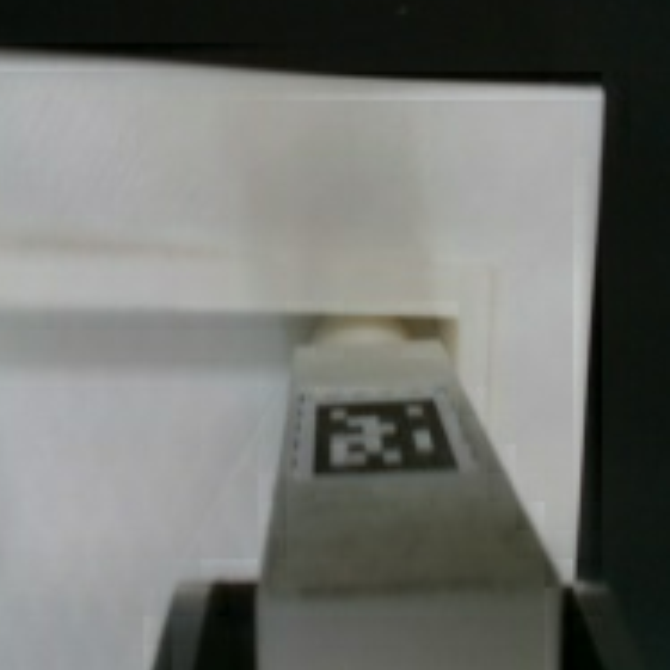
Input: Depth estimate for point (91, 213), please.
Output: The picture puts point (91, 213) at a depth of 14.0 cm.
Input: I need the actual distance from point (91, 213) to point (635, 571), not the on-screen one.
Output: The 3D distance between point (91, 213) and point (635, 571) comes to 15.1 cm.
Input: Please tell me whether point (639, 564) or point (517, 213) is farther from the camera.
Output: Out of point (639, 564) and point (517, 213), the one further from the camera is point (639, 564).
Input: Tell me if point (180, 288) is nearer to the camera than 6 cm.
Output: No
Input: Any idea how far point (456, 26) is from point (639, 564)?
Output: Straight-line distance, point (456, 26) to point (639, 564): 9.5 cm.
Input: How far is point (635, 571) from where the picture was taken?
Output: Point (635, 571) sits 15.3 cm from the camera.
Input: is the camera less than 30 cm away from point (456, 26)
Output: Yes
